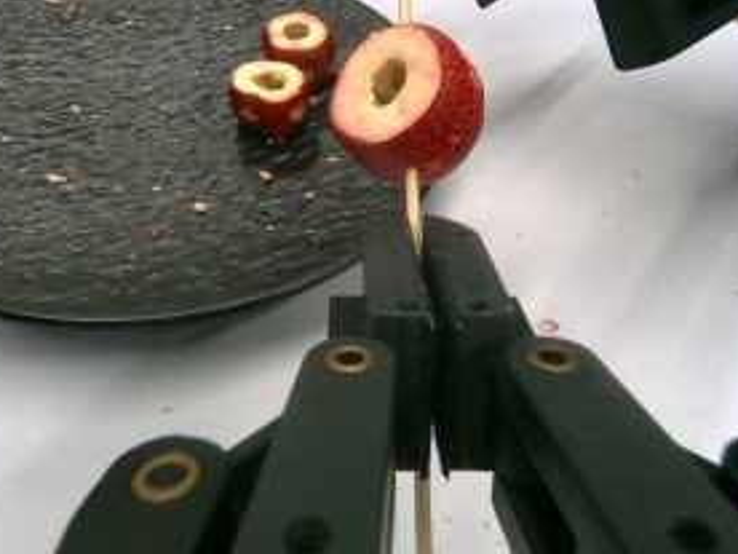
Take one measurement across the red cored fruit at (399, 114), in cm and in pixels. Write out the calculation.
True size ≈ 2.4 cm
Endpoints: (356, 158), (462, 52)
Size in pixels = √((462 − 356)² + (158 − 52)²) = 150 px
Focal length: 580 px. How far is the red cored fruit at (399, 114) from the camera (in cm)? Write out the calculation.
Distance = focal length × true size ÷ size in pixels = 580 × 2.4 ÷ 150 = 9.3 cm
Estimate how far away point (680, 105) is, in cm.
28.4
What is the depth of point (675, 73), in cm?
30.4
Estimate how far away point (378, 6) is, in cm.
31.7
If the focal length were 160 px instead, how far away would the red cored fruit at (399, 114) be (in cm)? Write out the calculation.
Distance = focal length × true size ÷ size in pixels = 160 × 2.4 ÷ 150 = 2.6 cm
